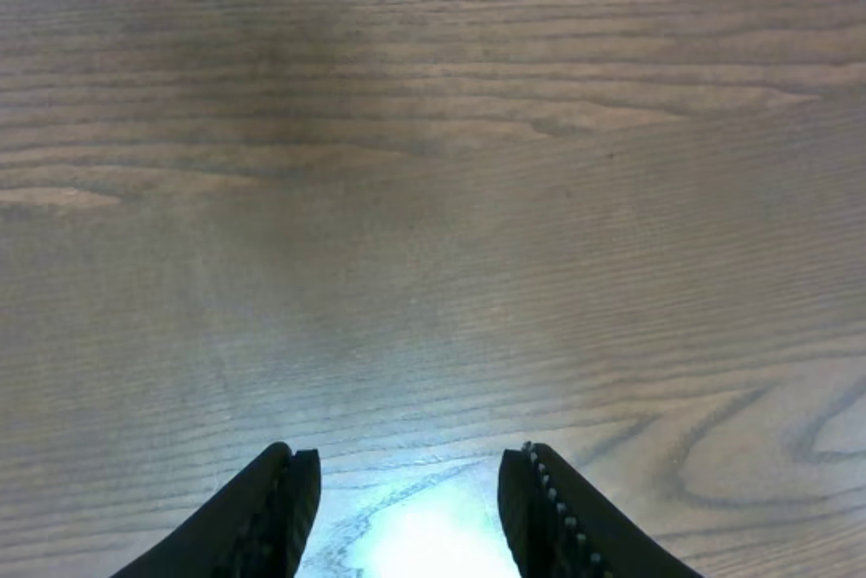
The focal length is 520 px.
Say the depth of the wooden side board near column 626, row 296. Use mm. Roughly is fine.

~322 millimetres

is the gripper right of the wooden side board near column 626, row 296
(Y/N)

N

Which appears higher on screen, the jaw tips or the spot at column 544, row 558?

the jaw tips

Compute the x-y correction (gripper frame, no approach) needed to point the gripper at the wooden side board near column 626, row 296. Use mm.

right by 133 millimetres, down by 73 millimetres

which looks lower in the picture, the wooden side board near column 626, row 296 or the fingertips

the fingertips

